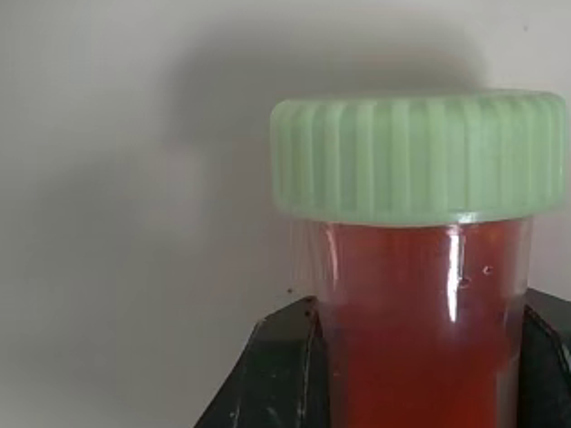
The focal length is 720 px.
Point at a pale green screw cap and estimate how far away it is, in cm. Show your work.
Pixel: (459, 158)
Edge pixels: (272, 166), (565, 153)
Size in pixels = sqrt((565 - 272)^2 + (166 - 153)^2) = 293 px
Physical size ≈ 3.2 cm
Depth = focal length * physical size / size in pixels = 720 * 3.2 / 293 = 7.9 cm
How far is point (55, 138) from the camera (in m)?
0.103
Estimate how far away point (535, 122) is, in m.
0.075
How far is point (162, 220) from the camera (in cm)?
10.3
